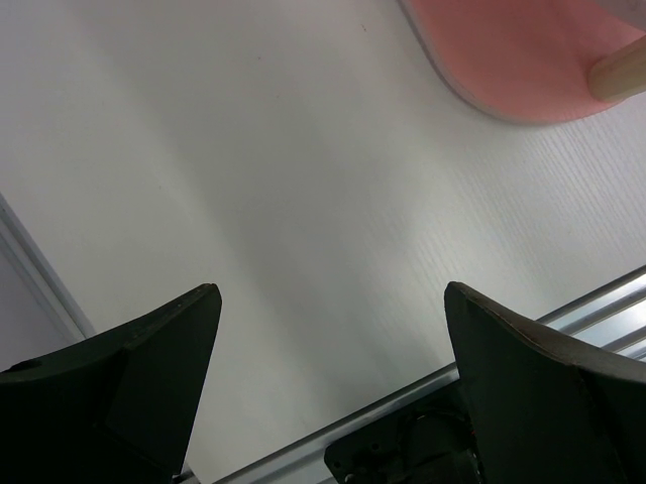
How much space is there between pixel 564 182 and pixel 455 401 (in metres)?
0.20

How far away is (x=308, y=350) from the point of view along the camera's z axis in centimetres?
34.8

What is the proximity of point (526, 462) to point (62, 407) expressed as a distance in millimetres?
93

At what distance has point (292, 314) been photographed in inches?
13.55

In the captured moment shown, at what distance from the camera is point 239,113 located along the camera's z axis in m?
0.32

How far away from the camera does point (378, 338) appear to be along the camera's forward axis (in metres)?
0.34

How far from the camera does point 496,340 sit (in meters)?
0.10

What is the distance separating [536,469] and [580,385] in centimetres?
2.8

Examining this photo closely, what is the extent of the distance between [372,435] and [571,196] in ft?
0.86

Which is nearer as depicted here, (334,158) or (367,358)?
(334,158)

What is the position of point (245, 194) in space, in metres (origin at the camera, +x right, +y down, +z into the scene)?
(-0.069, -0.041, 0.330)

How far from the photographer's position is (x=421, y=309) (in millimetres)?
331

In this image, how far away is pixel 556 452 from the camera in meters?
0.07

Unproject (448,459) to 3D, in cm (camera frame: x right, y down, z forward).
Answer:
(7.6, 13.6, 24.5)

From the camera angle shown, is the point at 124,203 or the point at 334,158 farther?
the point at 124,203

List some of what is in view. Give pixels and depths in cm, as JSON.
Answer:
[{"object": "shelf", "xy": [333, 292], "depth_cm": 33.7}, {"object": "wooden post", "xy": [620, 71], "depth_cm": 23.0}]

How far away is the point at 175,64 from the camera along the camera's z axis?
0.32 m

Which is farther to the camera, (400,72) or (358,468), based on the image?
(358,468)
